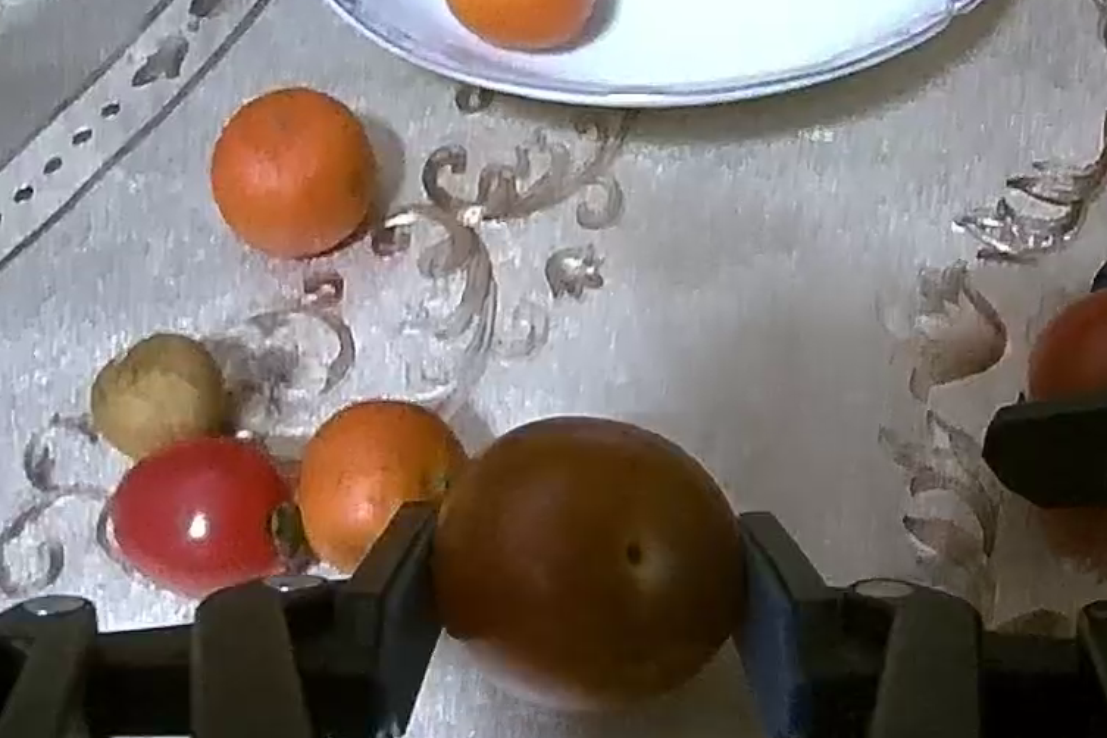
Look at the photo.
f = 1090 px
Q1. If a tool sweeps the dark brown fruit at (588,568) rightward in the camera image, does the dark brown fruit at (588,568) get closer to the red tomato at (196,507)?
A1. No

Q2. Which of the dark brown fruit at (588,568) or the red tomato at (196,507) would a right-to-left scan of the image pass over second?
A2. The red tomato

